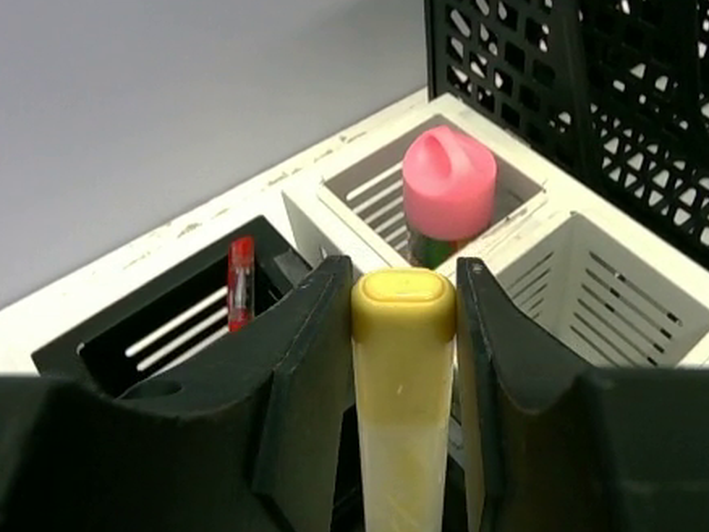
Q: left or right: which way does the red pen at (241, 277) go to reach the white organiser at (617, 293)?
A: Right
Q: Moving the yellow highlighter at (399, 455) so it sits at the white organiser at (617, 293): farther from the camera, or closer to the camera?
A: Farther
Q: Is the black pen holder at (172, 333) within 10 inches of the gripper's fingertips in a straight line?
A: Yes
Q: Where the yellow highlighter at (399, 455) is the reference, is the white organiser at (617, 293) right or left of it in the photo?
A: Right
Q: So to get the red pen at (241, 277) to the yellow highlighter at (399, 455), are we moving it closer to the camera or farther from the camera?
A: Closer
